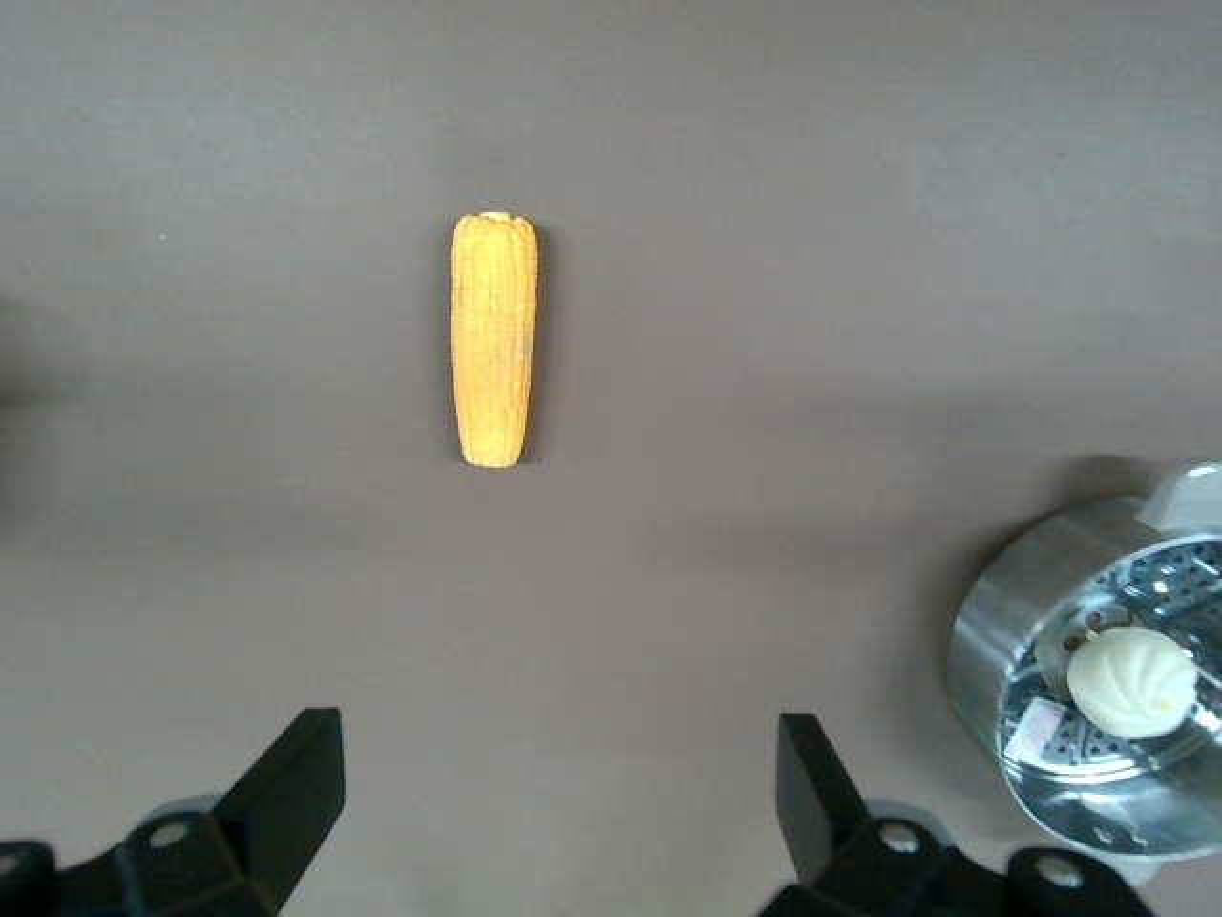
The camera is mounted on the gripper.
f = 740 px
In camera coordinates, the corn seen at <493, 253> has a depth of 424 mm.
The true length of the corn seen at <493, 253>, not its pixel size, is 153 mm.
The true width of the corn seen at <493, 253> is 48 mm.
